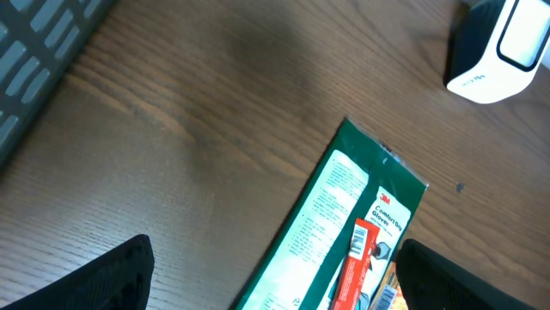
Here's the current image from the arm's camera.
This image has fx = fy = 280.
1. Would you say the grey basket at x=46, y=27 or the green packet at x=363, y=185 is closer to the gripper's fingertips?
the grey basket
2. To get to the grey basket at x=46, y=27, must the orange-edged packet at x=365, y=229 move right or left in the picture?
left
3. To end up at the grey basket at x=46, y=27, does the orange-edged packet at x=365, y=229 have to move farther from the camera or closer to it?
closer
